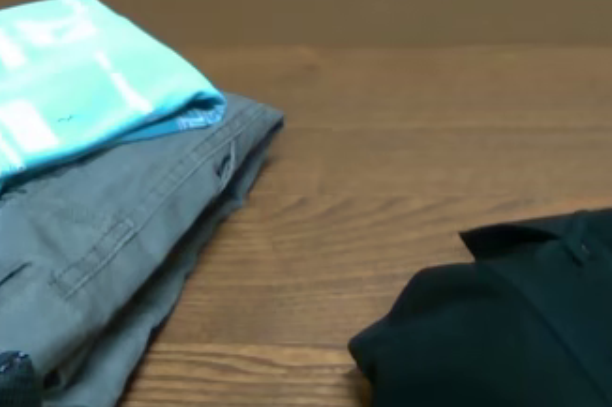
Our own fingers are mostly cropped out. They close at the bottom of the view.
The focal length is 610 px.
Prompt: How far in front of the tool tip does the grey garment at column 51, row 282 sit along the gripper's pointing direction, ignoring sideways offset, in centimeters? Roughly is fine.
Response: Around 13 centimeters

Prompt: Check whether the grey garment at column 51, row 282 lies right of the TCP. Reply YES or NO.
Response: NO

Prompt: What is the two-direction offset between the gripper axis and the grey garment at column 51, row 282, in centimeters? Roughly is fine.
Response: 11 centimeters to the left, 7 centimeters down

